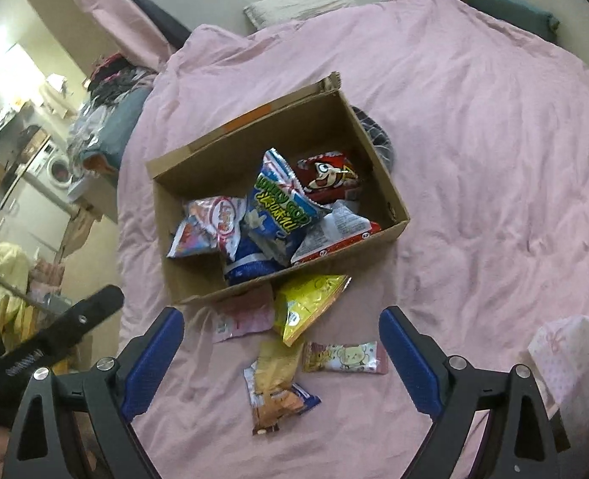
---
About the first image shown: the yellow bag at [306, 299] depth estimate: 9.9in
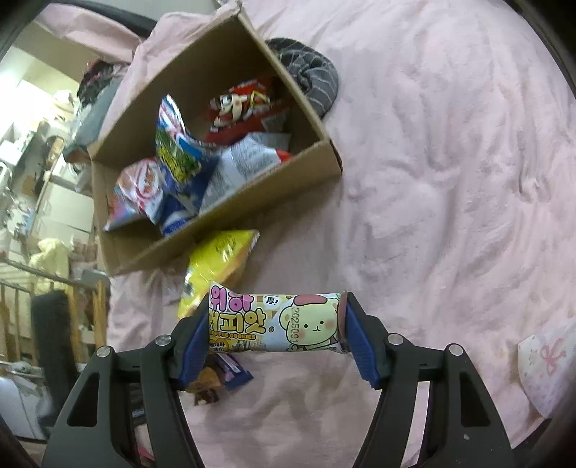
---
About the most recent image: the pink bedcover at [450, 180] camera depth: 5.8in
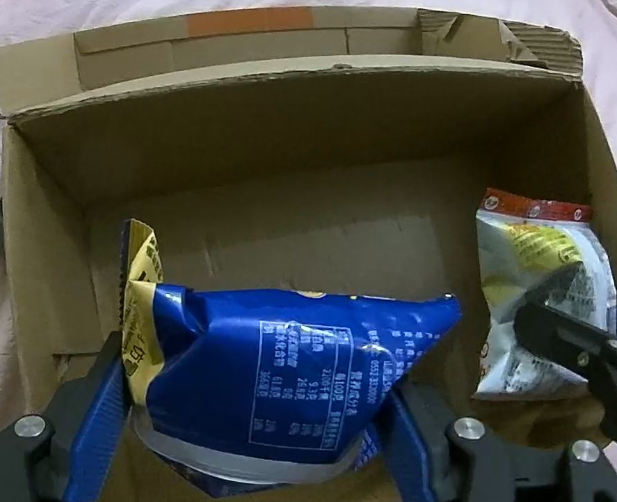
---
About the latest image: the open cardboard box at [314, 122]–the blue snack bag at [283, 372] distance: 5.0in
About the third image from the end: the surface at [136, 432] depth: 10.3in
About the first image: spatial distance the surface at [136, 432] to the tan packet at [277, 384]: 10.6in
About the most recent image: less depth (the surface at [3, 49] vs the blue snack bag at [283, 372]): the blue snack bag at [283, 372]
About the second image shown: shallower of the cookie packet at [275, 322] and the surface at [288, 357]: the cookie packet at [275, 322]
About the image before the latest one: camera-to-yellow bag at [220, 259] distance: 6.5in
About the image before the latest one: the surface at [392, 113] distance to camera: 7.3in
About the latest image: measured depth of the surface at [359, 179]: 10.0in
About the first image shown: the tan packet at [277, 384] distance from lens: 9.3in
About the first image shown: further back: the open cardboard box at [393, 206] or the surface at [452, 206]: the surface at [452, 206]
